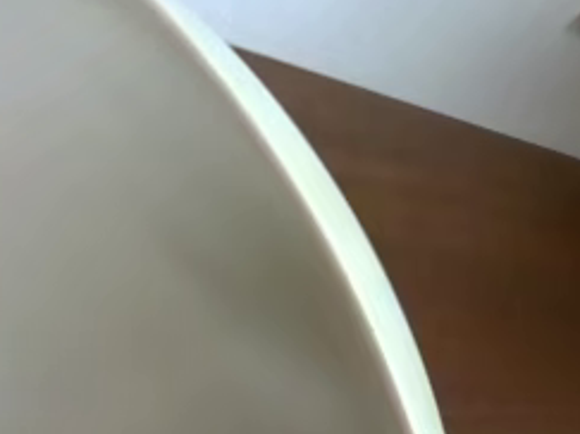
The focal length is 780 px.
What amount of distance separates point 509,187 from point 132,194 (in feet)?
2.06

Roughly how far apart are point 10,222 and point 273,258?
0.163 ft

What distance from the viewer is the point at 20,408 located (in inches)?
5.60

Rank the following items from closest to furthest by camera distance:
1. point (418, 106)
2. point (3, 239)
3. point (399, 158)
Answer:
point (3, 239) < point (399, 158) < point (418, 106)

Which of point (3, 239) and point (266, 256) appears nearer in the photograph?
point (266, 256)

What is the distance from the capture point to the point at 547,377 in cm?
56.5

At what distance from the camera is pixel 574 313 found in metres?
0.64

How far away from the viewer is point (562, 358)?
0.59 meters

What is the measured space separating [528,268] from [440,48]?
0.20 meters

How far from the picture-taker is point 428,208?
1.991ft

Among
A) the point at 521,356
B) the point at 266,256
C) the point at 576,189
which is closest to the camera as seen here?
the point at 266,256

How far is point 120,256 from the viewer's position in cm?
11.9

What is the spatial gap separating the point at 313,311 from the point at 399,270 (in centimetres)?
45.4

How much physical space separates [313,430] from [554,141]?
2.402ft

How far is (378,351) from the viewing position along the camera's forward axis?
0.09 meters

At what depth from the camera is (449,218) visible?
0.62m

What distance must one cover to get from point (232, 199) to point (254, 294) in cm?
1.3

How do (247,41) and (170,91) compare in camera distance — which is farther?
(247,41)

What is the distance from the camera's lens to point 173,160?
0.350ft

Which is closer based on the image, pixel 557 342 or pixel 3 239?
pixel 3 239

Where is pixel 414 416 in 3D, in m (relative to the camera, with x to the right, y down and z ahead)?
(0.015, 0.024, 0.090)

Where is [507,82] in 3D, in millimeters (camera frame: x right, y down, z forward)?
(195, -122, 683)

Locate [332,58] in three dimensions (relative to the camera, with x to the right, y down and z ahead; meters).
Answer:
(0.036, -0.122, 0.619)
